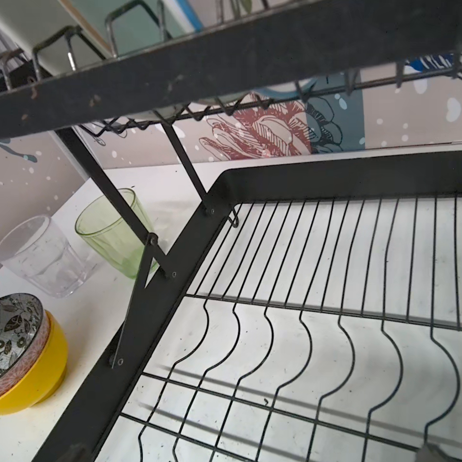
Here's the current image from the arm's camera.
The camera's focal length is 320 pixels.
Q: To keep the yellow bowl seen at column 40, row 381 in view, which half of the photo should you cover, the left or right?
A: right
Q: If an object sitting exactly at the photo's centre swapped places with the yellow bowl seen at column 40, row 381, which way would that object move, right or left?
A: left
